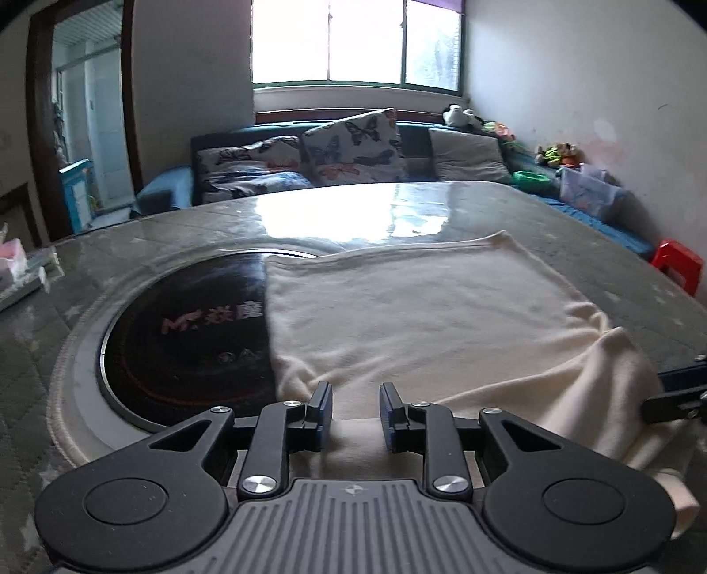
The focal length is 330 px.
Pixel (143, 162) — depth? Use feet.

~5.1 feet.

How far do you reckon pixel (139, 81) is from pixel (548, 201)? Use feet.

~8.5 feet.

Say the depth of pixel (468, 242). Use feet.

~1.1 feet.

How far off is pixel (121, 377) from whoever took this picture? Use feet.

~0.6 feet.

If I drew a straight line from pixel (468, 242) to pixel (143, 162), how long would it be? Use feet.

~6.7 feet.

Would pixel (291, 93) be farther from the viewpoint than pixel (548, 201)?

Yes.

Pixel (139, 81) further away than pixel (260, 38)?

No.

Give me the direct distance from pixel (121, 377) to pixel (291, 93). Use feet.

~8.6 feet.

